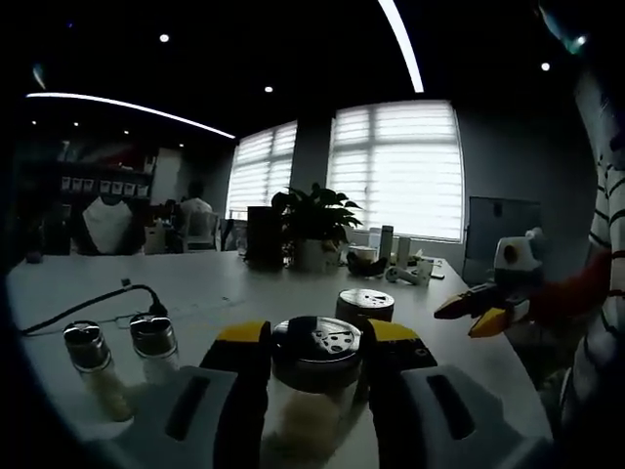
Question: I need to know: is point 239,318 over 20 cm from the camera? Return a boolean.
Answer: true

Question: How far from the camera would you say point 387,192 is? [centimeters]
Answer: 233.9 cm or so.

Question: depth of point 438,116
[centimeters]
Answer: 194.7 cm or so.

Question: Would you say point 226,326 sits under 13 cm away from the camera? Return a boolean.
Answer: false

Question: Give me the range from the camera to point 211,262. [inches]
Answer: Estimated at 30.4 in.

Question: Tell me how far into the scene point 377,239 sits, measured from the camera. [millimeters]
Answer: It's roughly 1731 mm from the lens.

